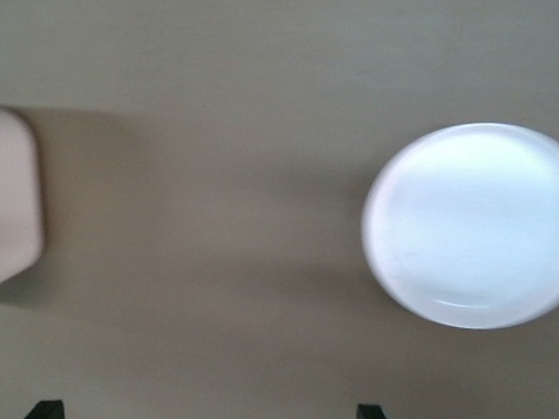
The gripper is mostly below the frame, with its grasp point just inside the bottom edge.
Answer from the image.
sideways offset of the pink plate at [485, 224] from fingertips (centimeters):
right by 22.5
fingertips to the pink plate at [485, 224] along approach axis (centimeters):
27.8
